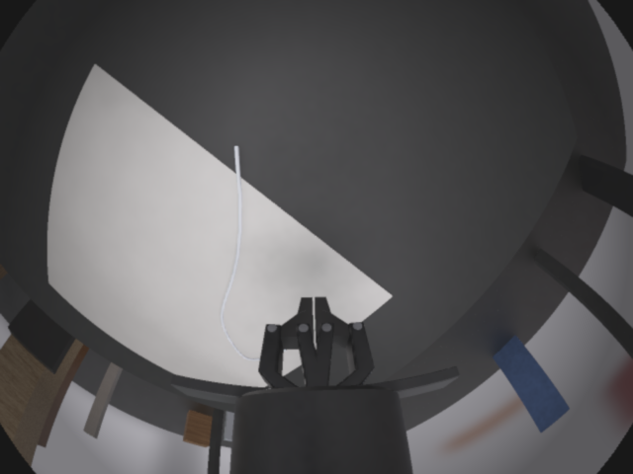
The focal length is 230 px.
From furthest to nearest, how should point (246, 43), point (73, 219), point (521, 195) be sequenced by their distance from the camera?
point (521, 195) > point (73, 219) > point (246, 43)

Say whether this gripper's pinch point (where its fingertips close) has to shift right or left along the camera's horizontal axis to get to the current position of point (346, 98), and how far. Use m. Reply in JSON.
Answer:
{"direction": "right", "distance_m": 0.028}

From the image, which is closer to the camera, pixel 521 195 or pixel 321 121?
pixel 321 121

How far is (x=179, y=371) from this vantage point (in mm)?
317

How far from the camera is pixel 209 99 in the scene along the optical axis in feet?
0.518

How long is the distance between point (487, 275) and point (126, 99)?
532 mm

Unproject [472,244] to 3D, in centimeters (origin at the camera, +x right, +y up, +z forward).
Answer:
(21.6, -1.0, 26.6)

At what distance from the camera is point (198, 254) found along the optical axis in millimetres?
220

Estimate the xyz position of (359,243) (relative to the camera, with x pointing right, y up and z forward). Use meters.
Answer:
(0.046, -0.007, 0.240)

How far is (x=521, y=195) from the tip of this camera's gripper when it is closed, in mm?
347

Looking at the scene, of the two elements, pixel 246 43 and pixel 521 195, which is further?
pixel 521 195

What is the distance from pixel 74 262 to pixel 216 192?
27.2 centimetres

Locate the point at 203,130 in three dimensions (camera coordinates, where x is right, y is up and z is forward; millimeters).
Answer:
(-100, 94, 170)

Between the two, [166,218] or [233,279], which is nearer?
[166,218]

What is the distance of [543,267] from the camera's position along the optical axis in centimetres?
123.2

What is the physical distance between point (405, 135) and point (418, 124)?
2.0cm

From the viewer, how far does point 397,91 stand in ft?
0.569

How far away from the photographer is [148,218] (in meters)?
0.194

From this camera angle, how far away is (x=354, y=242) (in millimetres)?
239

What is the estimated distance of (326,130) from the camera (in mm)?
185

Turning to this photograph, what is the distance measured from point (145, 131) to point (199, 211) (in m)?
0.099

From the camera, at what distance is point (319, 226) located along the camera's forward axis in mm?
226

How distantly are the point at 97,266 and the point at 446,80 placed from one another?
0.477m

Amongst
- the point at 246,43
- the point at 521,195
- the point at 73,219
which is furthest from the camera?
the point at 521,195

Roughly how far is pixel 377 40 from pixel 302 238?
0.209m

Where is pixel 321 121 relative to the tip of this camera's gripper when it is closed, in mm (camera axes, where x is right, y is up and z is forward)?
(6, 139, 55)
